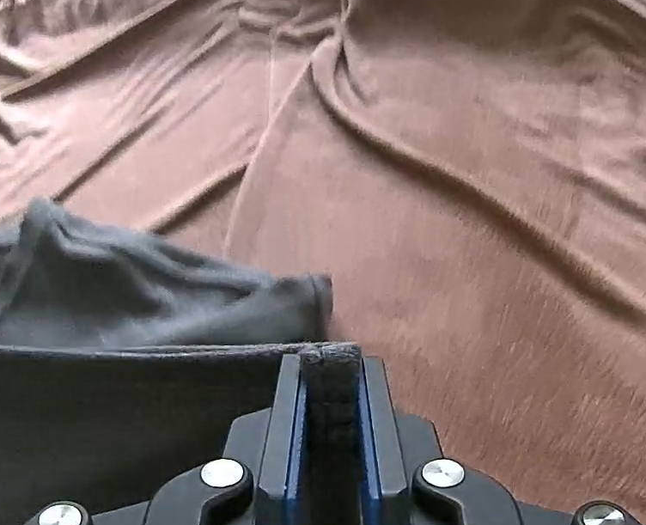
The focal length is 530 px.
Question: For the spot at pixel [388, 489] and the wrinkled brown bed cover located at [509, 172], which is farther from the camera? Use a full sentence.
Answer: Comparing how far the spot at pixel [388, 489] and the wrinkled brown bed cover located at [509, 172] are from the camera, the farther is the wrinkled brown bed cover located at [509, 172].

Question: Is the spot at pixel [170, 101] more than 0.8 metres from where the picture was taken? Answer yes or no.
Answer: no

